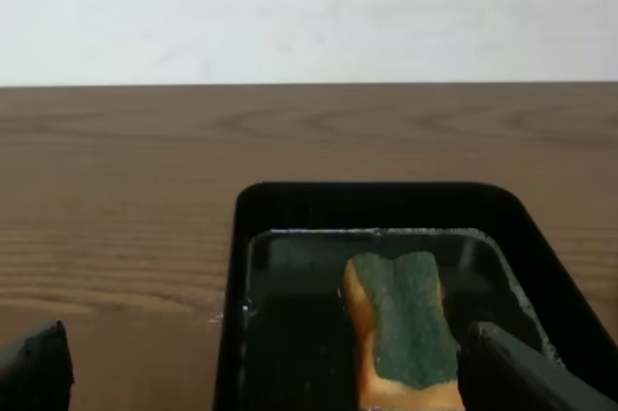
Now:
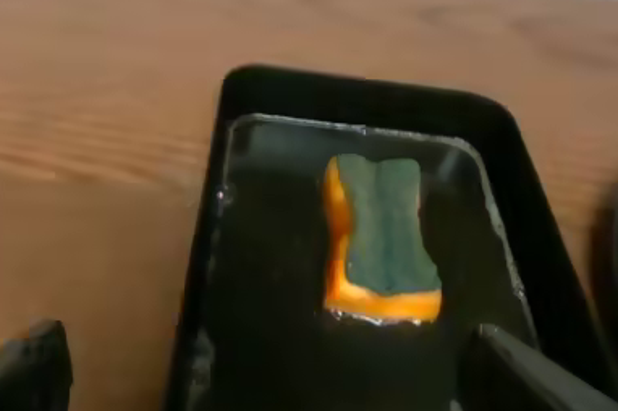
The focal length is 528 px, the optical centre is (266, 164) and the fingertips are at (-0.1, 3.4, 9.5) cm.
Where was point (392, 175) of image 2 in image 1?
[409, 268]
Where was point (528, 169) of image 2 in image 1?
[542, 245]
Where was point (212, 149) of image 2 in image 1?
[232, 265]
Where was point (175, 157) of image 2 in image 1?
[198, 279]
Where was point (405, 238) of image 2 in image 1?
[431, 327]
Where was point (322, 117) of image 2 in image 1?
[335, 225]
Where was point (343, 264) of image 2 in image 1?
[372, 360]
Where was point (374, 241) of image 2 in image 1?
[399, 334]
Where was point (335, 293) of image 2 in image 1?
[369, 392]
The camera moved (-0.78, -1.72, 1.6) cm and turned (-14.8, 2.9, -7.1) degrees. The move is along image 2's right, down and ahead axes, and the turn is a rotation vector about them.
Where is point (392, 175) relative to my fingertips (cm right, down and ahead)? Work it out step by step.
Match in image 1: (409, 268)
Lens distortion: small
With the camera's turn undone = (409, 268) rotated by (14.8, -2.9, 7.1) degrees = (373, 145)
Disparity in y = 145 − 175 = -30 px
Pixels from centre = 145 − 164 = -19 px
Depth = (focal length × move down − pixels from centre × move ahead) ÷ disparity = (528 × (-1.72) − (-19) × 1.6) ÷ (-30) = (-908.16 − (-30.4)) ÷ (-30) = -877.76 ÷ (-30) = 29.3 cm
Right of the camera = (x − centre x) × depth ÷ focal length = (392 − 266) × 29.3 ÷ 528 = 7.0 cm
Down from the camera = (y − centre y) × depth ÷ focal length = (175 − 164) × 29.3 ÷ 528 = 0.6 cm
From the fingertips = (right, down, depth) − fingertips = (7.0, 0.6, 29.3) − (-0.1, 3.4, 9.5) = (7.1, -2.8, 19.8) cm
Between the fingers? no
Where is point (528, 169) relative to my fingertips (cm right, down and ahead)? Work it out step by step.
Match in image 1: (542, 245)
Lens distortion: small, but the shift is too small to rely on once the turn is undone
Estimated depth ≈ 30.6 cm
Right of the camera = (x − centre x) × depth ÷ focal length = (528 − 266) × 30.6 ÷ 528 = 15.2 cm
Down from the camera = (y − centre y) × depth ÷ focal length = (169 − 164) × 30.6 ÷ 528 = 0.3 cm
From the fingertips = (right, down, depth) − fingertips = (15.2, 0.3, 30.6) − (-0.1, 3.4, 9.5) = (15.3, -3.1, 21.1) cm
Between the fingers? no
